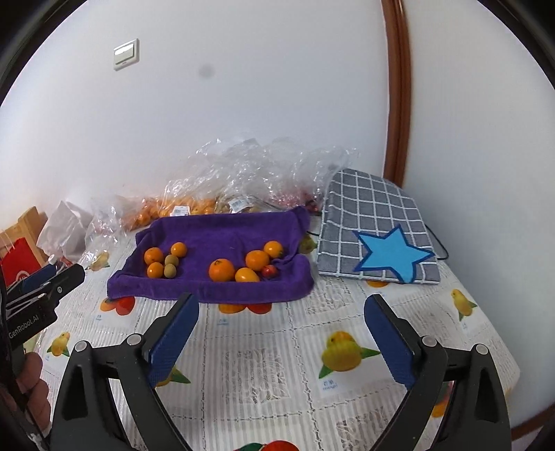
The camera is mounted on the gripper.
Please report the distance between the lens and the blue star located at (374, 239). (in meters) 0.397 meters
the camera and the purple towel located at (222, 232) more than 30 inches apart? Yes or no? no
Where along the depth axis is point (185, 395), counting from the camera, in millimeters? 189 millimeters
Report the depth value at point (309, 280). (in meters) 0.333 meters
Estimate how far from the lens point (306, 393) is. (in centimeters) 19.9 centimeters
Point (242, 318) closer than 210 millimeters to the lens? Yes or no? no
